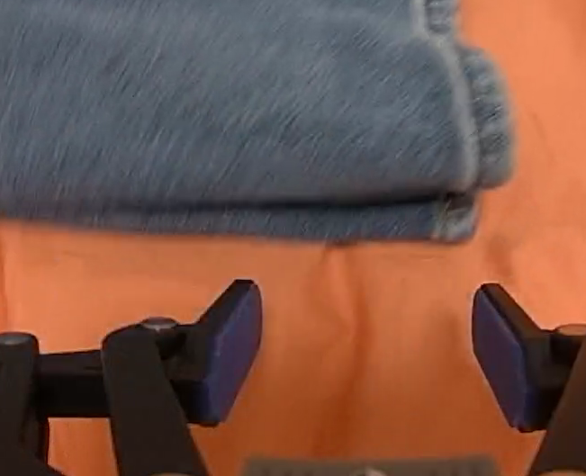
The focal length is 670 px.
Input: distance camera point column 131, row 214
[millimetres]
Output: 199 mm
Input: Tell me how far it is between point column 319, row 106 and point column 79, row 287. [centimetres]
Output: 9.3 cm
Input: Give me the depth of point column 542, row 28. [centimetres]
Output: 24.1 cm
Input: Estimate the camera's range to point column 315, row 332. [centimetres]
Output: 19.3 cm
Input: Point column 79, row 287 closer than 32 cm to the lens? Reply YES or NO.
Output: YES
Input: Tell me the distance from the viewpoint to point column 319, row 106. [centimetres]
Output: 20.7 cm
